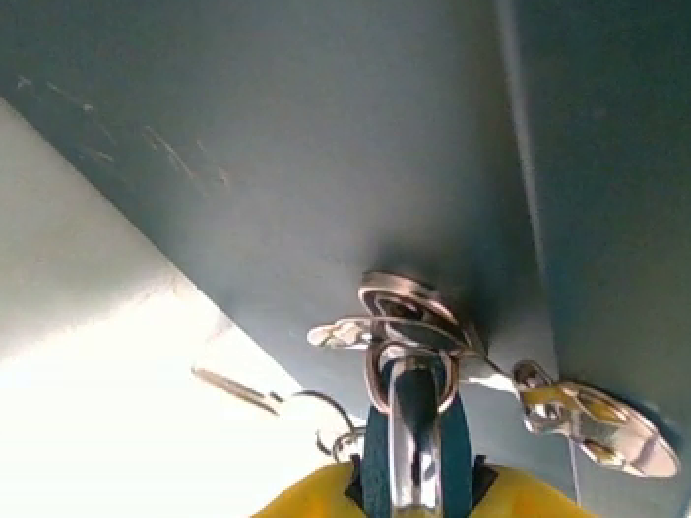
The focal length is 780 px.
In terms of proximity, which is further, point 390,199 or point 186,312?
point 186,312

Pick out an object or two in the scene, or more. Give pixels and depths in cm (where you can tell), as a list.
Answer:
- padlock (412, 438): 7.9 cm
- hasp (406, 314): 8.6 cm
- tin (272, 54)

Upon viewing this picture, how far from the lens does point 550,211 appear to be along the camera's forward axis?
0.203ft

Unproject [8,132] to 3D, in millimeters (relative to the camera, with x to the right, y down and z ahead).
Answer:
(-36, -14, 86)

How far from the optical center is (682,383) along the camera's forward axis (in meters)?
0.078

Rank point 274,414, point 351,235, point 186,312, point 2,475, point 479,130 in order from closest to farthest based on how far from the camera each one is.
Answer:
1. point 479,130
2. point 351,235
3. point 2,475
4. point 186,312
5. point 274,414

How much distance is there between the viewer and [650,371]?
78mm

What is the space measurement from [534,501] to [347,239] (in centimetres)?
3.4

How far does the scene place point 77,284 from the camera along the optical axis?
0.103 m

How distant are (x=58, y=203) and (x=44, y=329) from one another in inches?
0.67

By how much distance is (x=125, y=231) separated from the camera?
106mm

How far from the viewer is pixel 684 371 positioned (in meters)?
0.075

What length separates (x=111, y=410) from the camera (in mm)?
117

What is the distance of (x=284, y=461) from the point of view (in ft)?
0.565

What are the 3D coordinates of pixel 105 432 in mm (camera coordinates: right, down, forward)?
(-35, 25, 118)

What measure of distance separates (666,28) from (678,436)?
0.063m
